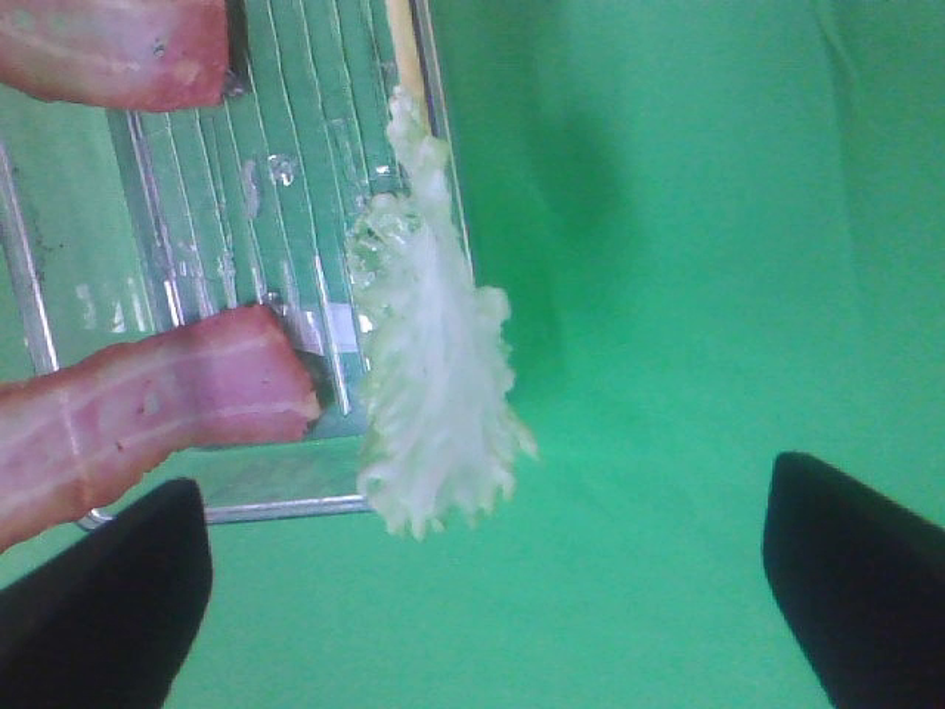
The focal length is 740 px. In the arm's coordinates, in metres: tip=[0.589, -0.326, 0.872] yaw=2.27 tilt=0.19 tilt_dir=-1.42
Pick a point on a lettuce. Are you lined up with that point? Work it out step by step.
Lettuce: at (445, 439)
Spot straight below the gripper: (499, 422)
Error right in the picture ≈ -0.015 m
Error up in the picture ≈ -0.011 m
Picture right, in the arm's axes = (cos(yaw), sin(yaw)) = (cos(2.27), sin(2.27)) = (-0.644, 0.765)
Picture up, in the arm's axes = (-sin(yaw), cos(yaw)) = (-0.765, -0.644)
Move = error right · picture right + error up · picture up = -0.015 · (-0.644, 0.765) + (-0.011) · (-0.765, -0.644) = (0.018, -0.004) m
Goal = tip + move = (0.589, -0.326) + (0.018, -0.004) = (0.607, -0.330) m
Length of the move = √(0.018² + (-0.004)²) = 0.018 m
Lined up (within 0.02 m)? 0.018 < 0.02, so yes
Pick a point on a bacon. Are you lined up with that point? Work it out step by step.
Bacon: at (86, 427)
Spot straight below the gripper: (499, 422)
Error right in the picture ≈ -0.130 m
Error up in the picture ≈ -0.028 m
Picture right, in the arm's axes = (cos(yaw), sin(yaw)) = (cos(2.27), sin(2.27)) = (-0.644, 0.765)
Picture up, in the arm's axes = (-sin(yaw), cos(yaw)) = (-0.765, -0.644)
Move = error right · picture right + error up · picture up = -0.130 · (-0.644, 0.765) + (-0.028) · (-0.765, -0.644) = (0.105, -0.081) m
Goal = tip + move = (0.589, -0.326) + (0.105, -0.081) = (0.694, -0.407) m
Length of the move = √(0.105² + (-0.081)²) = 0.133 m
Lined up (within 0.02 m)? 0.133 ≥ 0.02, so no
